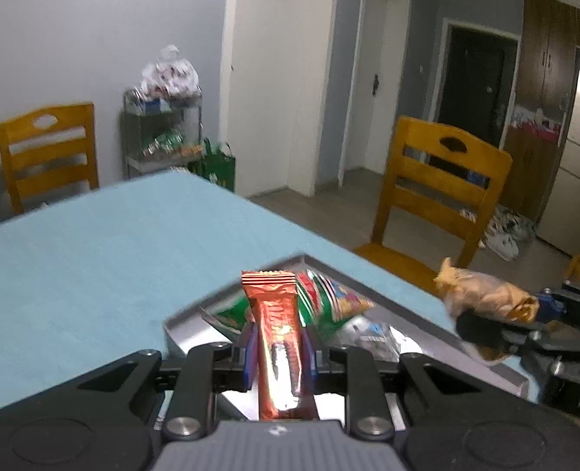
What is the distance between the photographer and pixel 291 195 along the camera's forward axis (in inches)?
100.83

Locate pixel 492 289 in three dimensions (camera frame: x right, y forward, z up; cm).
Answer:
(12.1, 16.2, -3.0)

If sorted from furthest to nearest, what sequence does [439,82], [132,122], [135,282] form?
[439,82]
[132,122]
[135,282]

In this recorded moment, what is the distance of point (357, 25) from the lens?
2.164 metres

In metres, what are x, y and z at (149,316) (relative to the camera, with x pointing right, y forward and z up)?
(-0.153, 0.318, -0.087)

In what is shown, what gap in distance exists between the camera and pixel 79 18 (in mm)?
909

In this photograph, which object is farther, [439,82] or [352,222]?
[439,82]

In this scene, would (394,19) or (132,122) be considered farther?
(394,19)

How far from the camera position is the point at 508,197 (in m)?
2.880

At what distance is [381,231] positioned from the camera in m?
1.178

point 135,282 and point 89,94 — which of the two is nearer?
point 135,282

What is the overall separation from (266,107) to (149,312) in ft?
6.573

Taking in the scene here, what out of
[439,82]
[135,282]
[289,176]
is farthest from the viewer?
[439,82]

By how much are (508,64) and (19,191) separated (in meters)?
4.403

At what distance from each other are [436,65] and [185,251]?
4.107 metres

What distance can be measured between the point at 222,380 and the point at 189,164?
161.8 cm

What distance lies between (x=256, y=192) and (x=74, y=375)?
2.202 meters

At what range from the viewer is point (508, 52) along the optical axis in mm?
2609

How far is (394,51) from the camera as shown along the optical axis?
2.860 m

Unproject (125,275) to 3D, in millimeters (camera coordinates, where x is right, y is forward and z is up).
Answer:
(-210, 370, -50)

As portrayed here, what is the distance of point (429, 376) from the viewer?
0.277 ft

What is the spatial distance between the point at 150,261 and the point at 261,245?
16.2 cm

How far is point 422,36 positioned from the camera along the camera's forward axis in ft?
9.630
